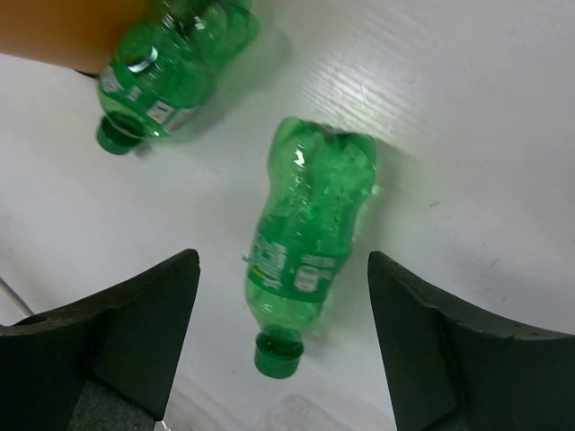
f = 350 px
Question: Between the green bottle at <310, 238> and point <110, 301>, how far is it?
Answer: Roughly 0.107 m.

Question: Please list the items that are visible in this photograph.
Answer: Visible are two green plastic bottles, two dark gripper fingers, a partly visible orange-brown object, a clear object at the bottom edge and a pale surface.

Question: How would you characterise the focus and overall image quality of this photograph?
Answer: The image is somewhat soft and lacks fine detail, although the main shapes remain easy to distinguish.

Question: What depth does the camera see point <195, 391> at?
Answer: Roughly 0.317 m.

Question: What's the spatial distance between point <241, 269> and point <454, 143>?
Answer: Roughly 0.174 m.

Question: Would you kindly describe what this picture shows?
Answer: The picture shows a green plastic bottle lying on a pale surface between two dark gripper fingers, with another green bottle beside an orange-brown object at the upper left.

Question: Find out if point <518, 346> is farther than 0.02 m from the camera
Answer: Yep.

